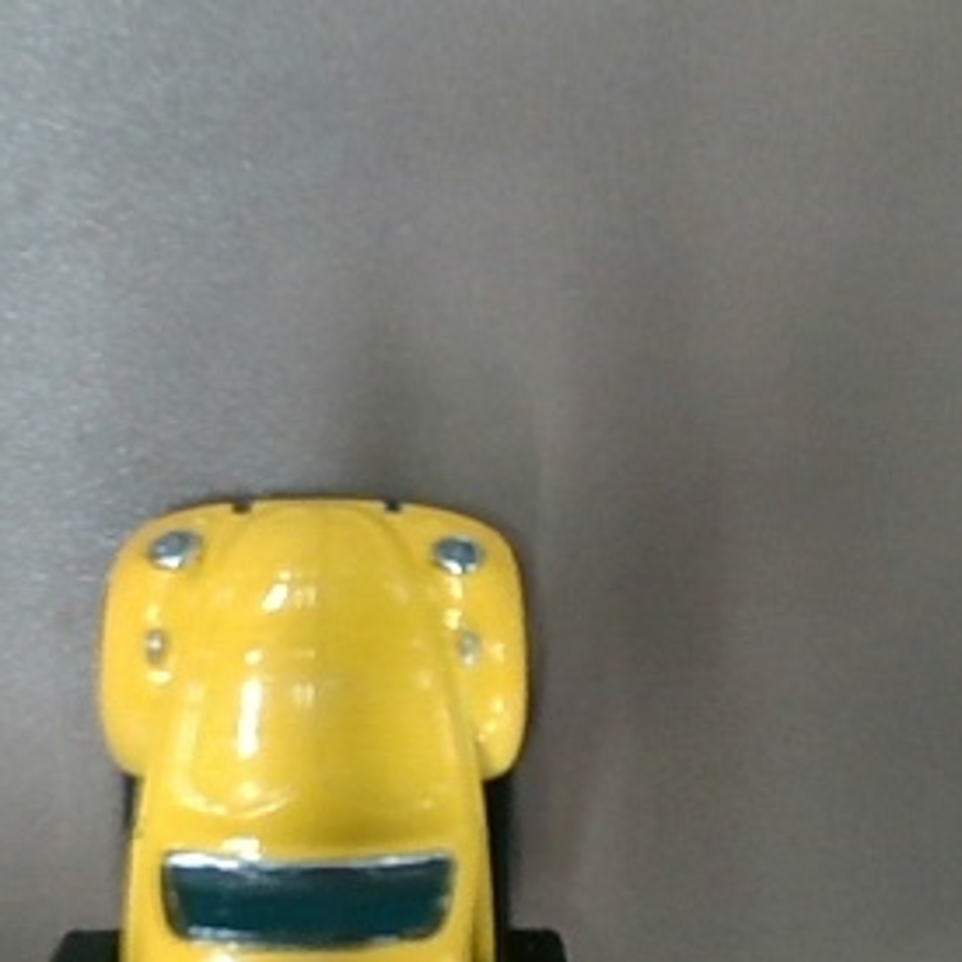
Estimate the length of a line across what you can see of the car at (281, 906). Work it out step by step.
Physical size ≈ 3.8 cm
Opposite edges: (127, 906), (494, 906)
Size in pixels = 494 - 127 = 367 px
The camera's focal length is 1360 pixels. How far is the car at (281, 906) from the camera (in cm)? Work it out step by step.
Distance = focal length · physical size / size in pixels = 1360 · 3.8 / 367 = 14.1 cm
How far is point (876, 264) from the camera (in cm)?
15.9
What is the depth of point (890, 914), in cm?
16.6
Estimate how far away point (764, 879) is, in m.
0.166
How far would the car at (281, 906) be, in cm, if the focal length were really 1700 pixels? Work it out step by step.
Distance = focal length · physical size / size in pixels = 1700 · 3.8 / 367 = 17.6 cm
